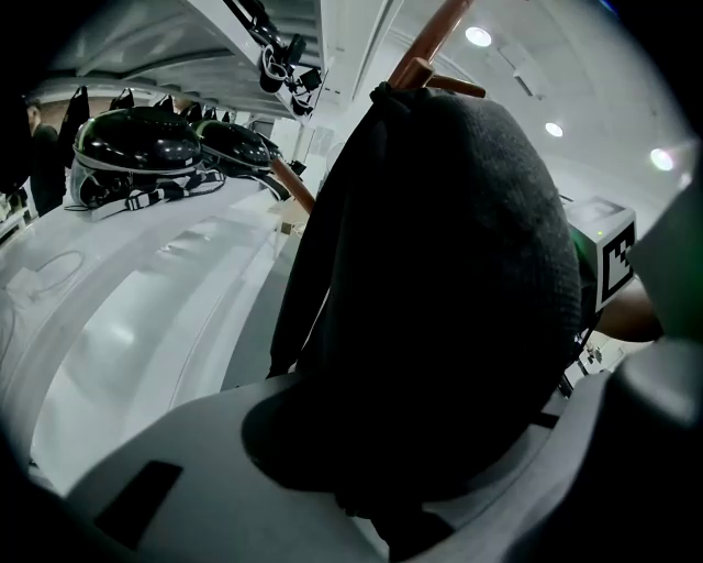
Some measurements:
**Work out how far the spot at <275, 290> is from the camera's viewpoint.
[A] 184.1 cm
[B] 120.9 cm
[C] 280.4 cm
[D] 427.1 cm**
[B]

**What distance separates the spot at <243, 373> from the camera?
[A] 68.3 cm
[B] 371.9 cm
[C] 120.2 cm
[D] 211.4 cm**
[A]

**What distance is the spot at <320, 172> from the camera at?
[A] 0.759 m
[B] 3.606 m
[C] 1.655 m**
[B]

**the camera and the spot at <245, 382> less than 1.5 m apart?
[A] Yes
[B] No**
[A]

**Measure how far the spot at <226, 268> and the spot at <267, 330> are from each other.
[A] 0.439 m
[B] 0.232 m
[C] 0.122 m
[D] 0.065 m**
[A]

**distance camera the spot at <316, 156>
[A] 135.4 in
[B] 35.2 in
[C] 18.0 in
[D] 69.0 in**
[A]

